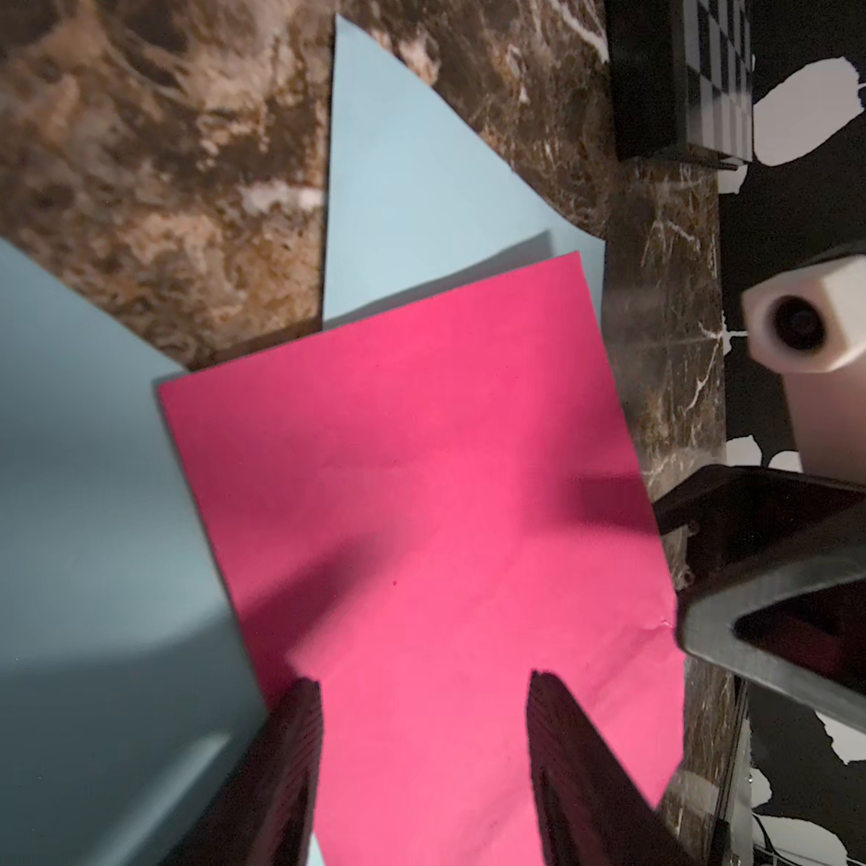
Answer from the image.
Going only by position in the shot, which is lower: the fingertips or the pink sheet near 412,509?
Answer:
the fingertips
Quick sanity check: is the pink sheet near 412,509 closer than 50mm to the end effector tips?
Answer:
yes
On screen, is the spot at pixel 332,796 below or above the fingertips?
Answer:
below
